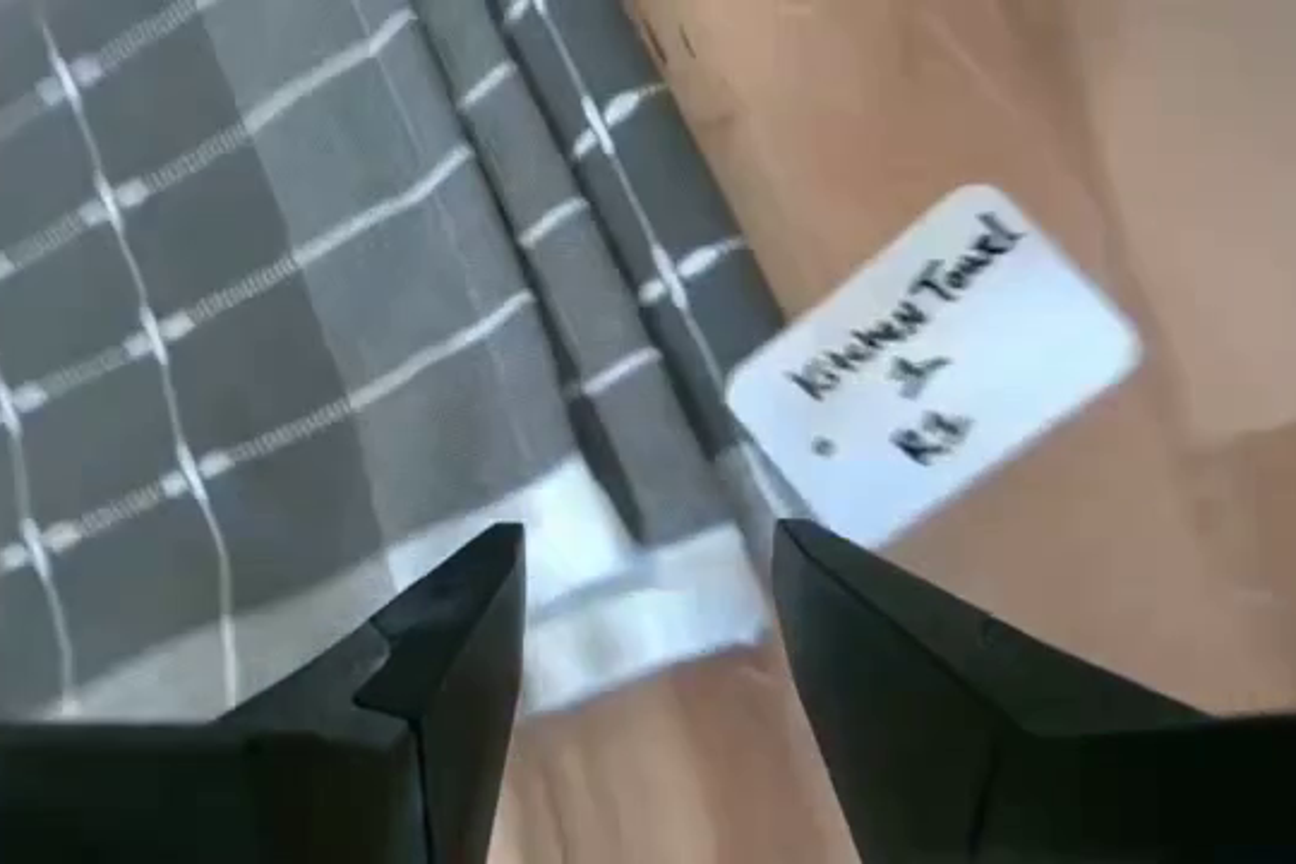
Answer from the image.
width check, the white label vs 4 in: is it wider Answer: No.
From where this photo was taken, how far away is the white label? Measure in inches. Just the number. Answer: 5.2
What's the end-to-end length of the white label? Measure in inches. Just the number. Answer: 2.4
